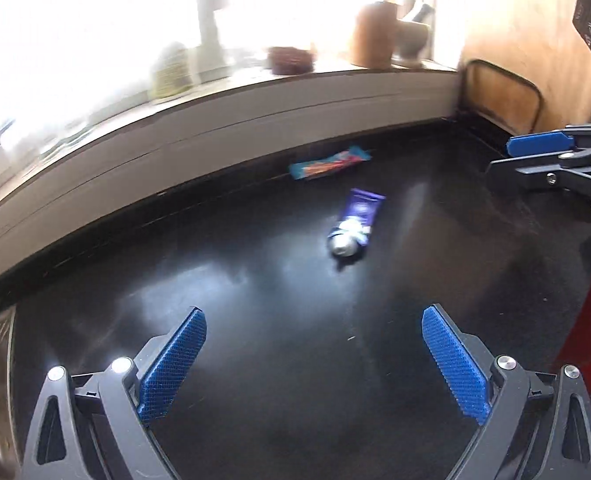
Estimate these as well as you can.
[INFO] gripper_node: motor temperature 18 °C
For this image, determine the depth of the spot at (163, 350). 8.1 centimetres
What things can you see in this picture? A purple wrapped item, a blue and red packet, a dark countertop, a windowsill with a few pots, and grippers with blue pads.
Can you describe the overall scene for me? A glossy black countertop sits below a bright window, with two small wrapped items lying towards the back. Several containers stand on the windowsill. Gripper fingers with blue pads reach in from the bottom, and another blue-padded gripper is at the right.
Of the spot at (243, 8) and the black countertop at (267, 385), which sits deeper in the scene? the spot at (243, 8)
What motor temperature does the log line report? 18 °C
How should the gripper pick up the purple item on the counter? Gently, gripping across its narrow sides.
